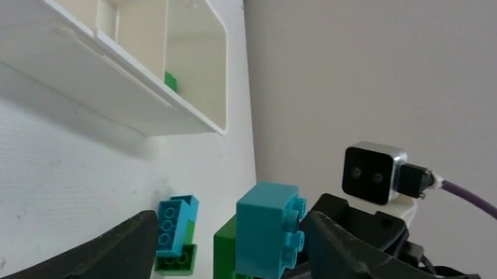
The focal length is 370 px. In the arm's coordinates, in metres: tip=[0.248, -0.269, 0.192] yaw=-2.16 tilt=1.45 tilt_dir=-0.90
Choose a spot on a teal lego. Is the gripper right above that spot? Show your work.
Teal lego: at (270, 213)
Going straight down, the gripper lands at: (236, 218)
Gap right in the image ≈ -0.001 m
Gap up in the image ≈ 0.001 m
Image right, in the arm's axes = (cos(yaw), sin(yaw)) = (cos(-2.16), sin(-2.16)) = (-0.556, -0.831)
Image up, in the arm's axes = (-sin(yaw), cos(yaw)) = (0.831, -0.556)
Move = gap right × image right + gap up × image up = -0.001 × (-0.556, -0.831) + 0.001 × (0.831, -0.556) = (0.001, 0.000) m
New position = tip + move = (0.248, -0.269) + (0.001, 0.000) = (0.249, -0.269) m
Length of the move = √(0.001² + 0.000²) = 0.001 m
Lined up (within 0.02 m)? 0.001 < 0.02, so yes
